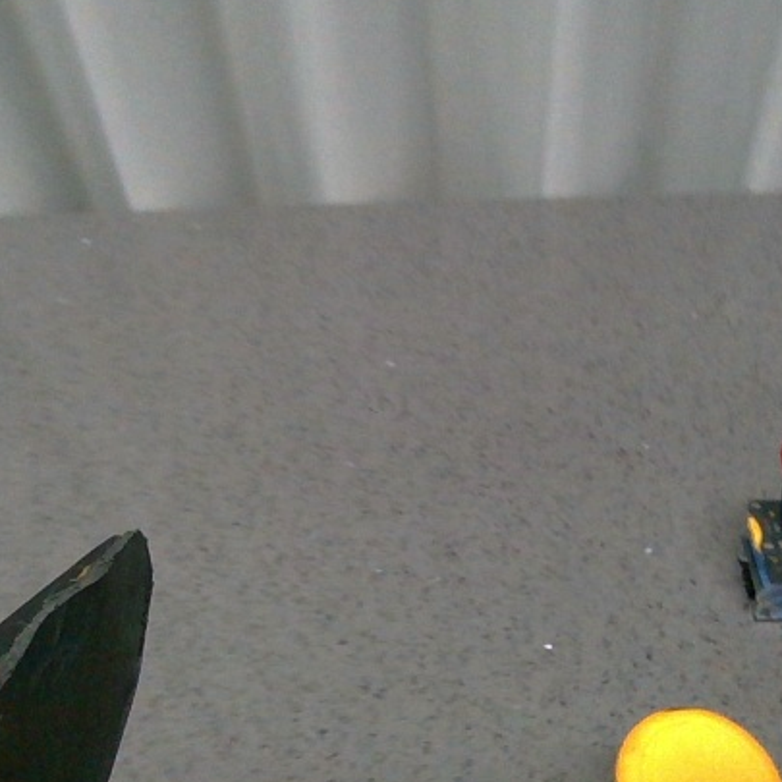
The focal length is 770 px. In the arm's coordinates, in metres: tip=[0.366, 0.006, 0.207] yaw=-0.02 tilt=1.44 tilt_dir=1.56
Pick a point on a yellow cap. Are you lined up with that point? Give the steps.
Yellow cap: pixel (698, 781)
Going straight down, the gripper lands: below the image
Offset right in the image ≈ 0.059 m
Offset up in the image ≈ 0.021 m
Image right, in the arm's axes = (cos(yaw), sin(yaw)) = (cos(-0.02), sin(-0.02)) = (1.000, -0.020)
Image up, in the arm's axes = (-sin(yaw), cos(yaw)) = (0.020, 1.000)
Move = offset right * image right + offset up * image up = 0.059 * (1.000, -0.020) + 0.021 * (0.020, 1.000) = (0.059, 0.020) m
New position = tip + move = (0.366, 0.006) + (0.059, 0.020) = (0.425, 0.026) m
Distance to move = sqrt(0.059^2 + 0.020^2) = 0.062 m
Lined up (within 0.02 m)? 0.062 >= 0.02, so no
